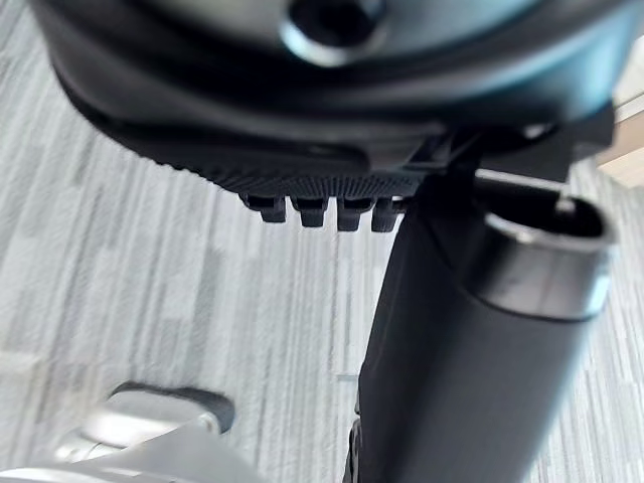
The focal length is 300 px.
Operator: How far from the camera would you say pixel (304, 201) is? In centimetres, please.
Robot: Pixel (304, 201) is at a depth of 12.2 centimetres.
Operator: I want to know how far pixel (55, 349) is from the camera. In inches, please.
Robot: The z-distance from the camera to pixel (55, 349) is 18.6 inches.
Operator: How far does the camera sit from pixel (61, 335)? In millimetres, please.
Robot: Relative to the camera, pixel (61, 335) sits at a depth of 481 millimetres.
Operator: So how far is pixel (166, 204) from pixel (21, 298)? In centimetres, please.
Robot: Taking depth into account, pixel (166, 204) and pixel (21, 298) are 26.4 centimetres apart.
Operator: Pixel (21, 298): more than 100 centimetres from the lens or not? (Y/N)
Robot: N
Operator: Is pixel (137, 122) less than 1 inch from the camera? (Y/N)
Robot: N
